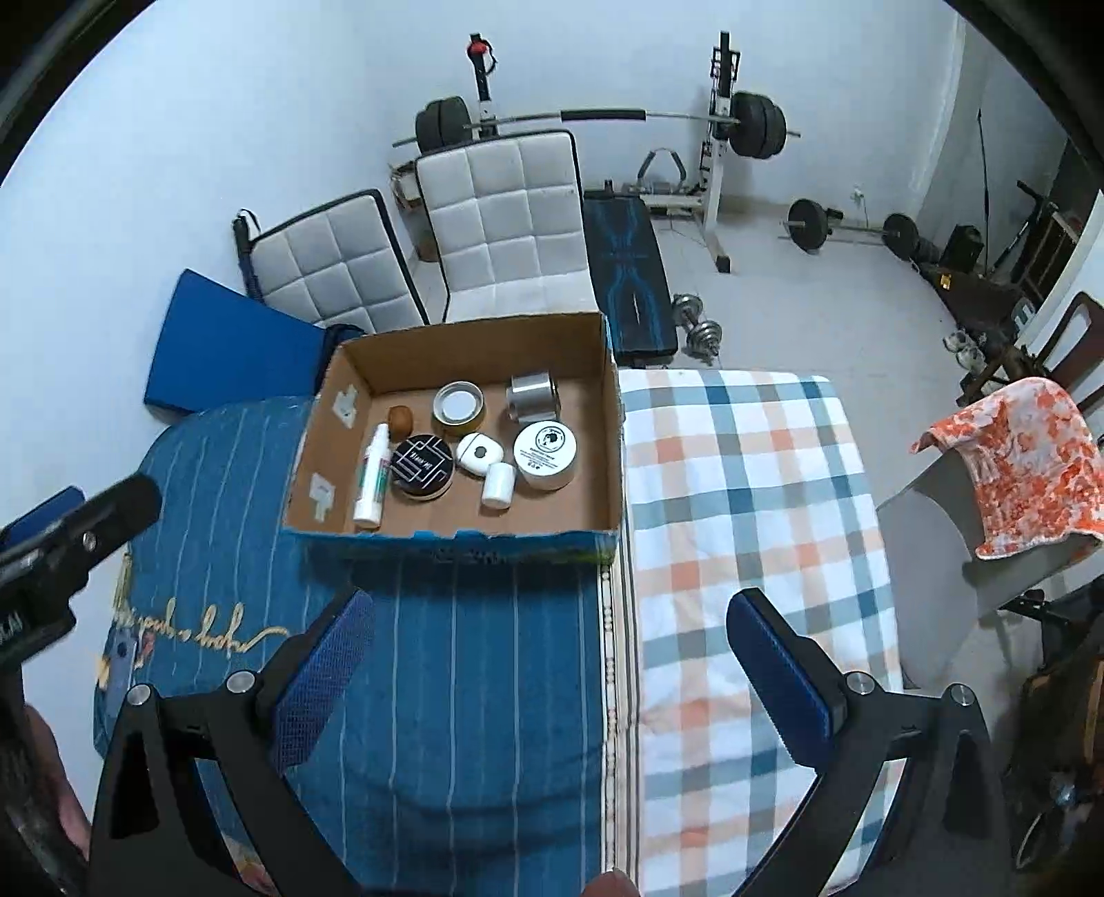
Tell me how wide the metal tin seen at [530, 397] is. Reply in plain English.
The metal tin seen at [530, 397] is approximately 5.6 centimeters in width.
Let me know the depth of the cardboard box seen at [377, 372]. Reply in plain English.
The camera is separated from the cardboard box seen at [377, 372] by 51.1 centimeters.
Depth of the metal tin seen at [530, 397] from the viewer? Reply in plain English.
Judging by eye, the metal tin seen at [530, 397] is 44.1 centimeters from the camera.
